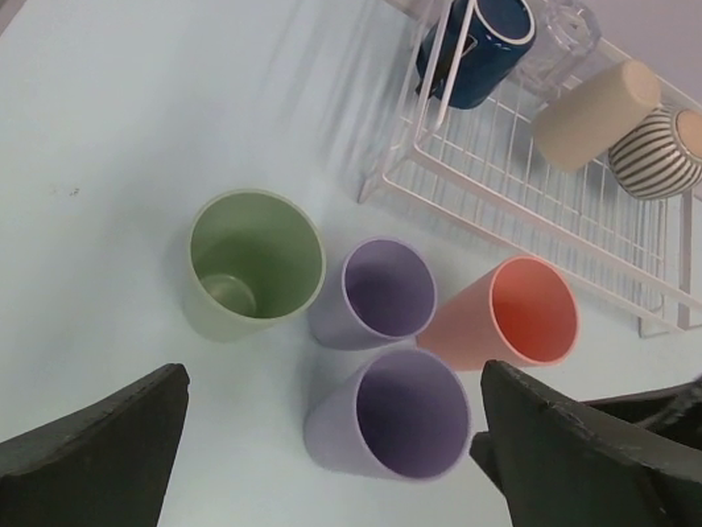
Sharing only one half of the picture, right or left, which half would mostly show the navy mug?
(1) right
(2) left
1

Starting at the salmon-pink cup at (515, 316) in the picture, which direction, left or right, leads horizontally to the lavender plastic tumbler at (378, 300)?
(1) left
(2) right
1

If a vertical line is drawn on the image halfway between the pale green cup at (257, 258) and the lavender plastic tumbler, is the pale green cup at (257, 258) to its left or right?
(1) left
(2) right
1

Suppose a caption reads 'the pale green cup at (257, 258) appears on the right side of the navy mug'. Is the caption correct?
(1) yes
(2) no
2

